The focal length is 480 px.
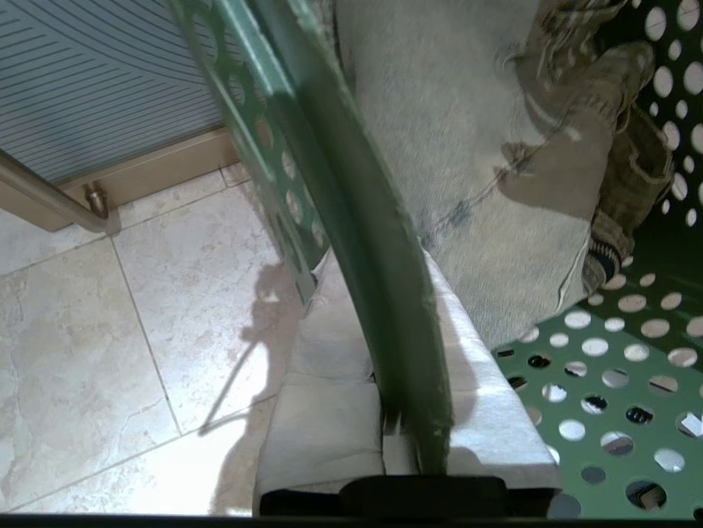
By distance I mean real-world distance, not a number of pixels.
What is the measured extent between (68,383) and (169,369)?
0.507 ft

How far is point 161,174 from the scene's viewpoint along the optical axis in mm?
729

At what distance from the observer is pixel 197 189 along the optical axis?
2.629 feet

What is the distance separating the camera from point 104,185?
2.258 feet

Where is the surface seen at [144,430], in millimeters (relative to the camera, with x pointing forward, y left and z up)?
(713, 318, -255)

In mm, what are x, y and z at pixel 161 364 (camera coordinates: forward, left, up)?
(738, 301, -159)

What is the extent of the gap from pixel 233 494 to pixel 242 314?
10.65 inches

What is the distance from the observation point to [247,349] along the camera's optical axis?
0.753 m

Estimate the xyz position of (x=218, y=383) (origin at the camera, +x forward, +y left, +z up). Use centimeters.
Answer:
(73.7, 21.0, -18.7)

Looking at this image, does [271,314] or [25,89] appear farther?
[271,314]

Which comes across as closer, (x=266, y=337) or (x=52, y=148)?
(x=52, y=148)

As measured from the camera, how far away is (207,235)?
0.788m

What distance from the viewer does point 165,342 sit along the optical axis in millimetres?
746

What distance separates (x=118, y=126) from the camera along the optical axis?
0.567m

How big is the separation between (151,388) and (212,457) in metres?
0.144

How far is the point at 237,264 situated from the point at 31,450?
0.417 m

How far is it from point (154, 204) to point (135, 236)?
0.062m

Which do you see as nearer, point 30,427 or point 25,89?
point 25,89

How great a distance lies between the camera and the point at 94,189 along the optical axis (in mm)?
682

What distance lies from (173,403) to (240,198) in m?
0.350

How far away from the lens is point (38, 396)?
71.0cm
